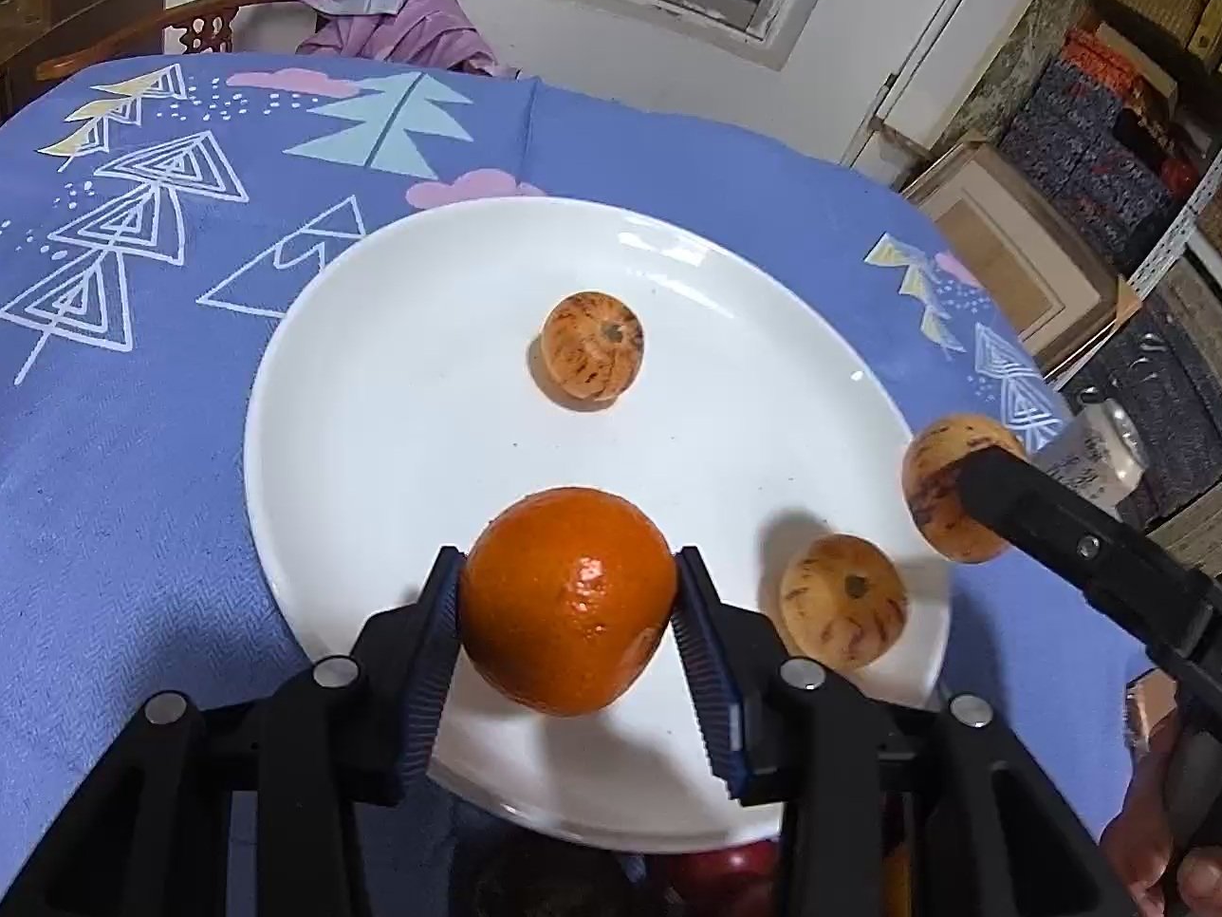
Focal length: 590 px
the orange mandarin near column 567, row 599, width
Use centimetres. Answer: It measures about 3.9 cm.
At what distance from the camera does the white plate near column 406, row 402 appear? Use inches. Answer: The white plate near column 406, row 402 sits about 7.6 in away.
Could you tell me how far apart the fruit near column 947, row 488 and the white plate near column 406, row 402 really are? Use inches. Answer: I get 6.6 in.
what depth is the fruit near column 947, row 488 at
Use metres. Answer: 0.128 m.
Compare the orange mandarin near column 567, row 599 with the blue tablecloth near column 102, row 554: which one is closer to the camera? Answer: The orange mandarin, I think.
